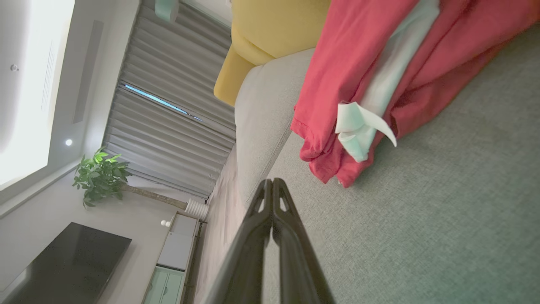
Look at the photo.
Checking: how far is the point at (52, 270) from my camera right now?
1.88 m

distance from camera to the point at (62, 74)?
2.36 m

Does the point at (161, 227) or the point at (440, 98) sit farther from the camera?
the point at (161, 227)

